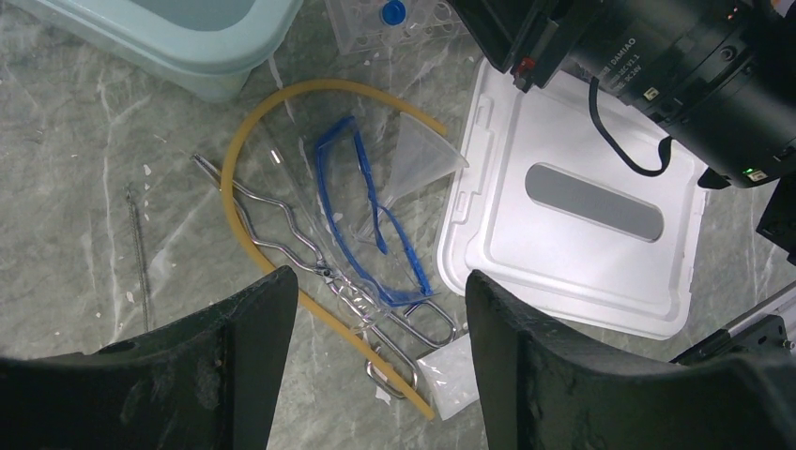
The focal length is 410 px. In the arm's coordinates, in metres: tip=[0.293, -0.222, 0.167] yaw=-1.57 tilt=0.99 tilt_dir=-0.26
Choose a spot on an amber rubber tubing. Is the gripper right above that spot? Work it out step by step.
Amber rubber tubing: pixel (319, 84)
Going straight down, the gripper lands at: (311, 260)
Gap right in the picture ≈ 0.002 m
Gap up in the picture ≈ 0.128 m
Picture right, in the arm's axes = (cos(yaw), sin(yaw)) = (cos(-1.57), sin(-1.57)) = (0.001, -1.000)
Picture up, in the arm's axes = (-sin(yaw), cos(yaw)) = (1.000, 0.001)
Move = gap right × picture right + gap up × picture up = 0.002 × (0.001, -1.000) + 0.128 × (1.000, 0.001) = (0.128, -0.002) m
Target = tip + move = (0.293, -0.222) + (0.128, -0.002) = (0.421, -0.224) m
Length of the move = √(0.128² + (-0.002)²) = 0.128 m
Lined up (within 0.02 m)? 0.128 ≥ 0.02, so no
